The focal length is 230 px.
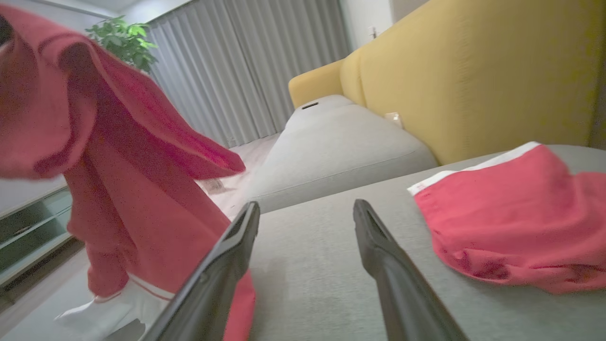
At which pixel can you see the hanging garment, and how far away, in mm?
[128, 199], 175 mm

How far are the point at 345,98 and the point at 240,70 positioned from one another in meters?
2.27

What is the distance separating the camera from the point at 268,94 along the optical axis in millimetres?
3611

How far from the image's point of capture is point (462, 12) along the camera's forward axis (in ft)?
1.42

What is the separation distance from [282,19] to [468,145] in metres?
3.56

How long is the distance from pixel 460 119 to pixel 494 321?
0.48 metres

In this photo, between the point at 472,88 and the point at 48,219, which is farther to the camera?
the point at 48,219

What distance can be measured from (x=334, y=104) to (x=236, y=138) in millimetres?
2572

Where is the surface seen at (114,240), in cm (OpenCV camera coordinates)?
(-15.4, 4.1, 18.6)

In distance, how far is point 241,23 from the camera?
3236mm

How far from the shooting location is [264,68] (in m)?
3.46

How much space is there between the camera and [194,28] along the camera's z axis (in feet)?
10.78

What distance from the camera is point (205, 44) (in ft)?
11.04

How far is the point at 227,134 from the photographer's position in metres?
3.90

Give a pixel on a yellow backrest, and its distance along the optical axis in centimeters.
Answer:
(464,71), 46.2 centimeters

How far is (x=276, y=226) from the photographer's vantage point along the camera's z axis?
38.2 centimetres

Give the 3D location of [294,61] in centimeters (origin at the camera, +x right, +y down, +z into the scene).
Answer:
(-12.5, -188.1, 340.8)

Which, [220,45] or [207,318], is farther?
[220,45]

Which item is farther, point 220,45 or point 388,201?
point 220,45
